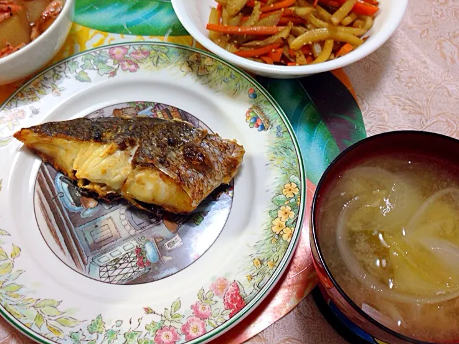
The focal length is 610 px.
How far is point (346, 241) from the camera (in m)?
0.27
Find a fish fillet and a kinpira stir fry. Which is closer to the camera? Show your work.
Fish fillet: pixel (137, 158), depth ≈ 33.2 cm
Kinpira stir fry: pixel (289, 10), depth ≈ 38.9 cm
Comparison: 33.2 < 38.9
Answer: fish fillet
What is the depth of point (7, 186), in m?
0.35
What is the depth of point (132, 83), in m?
0.38
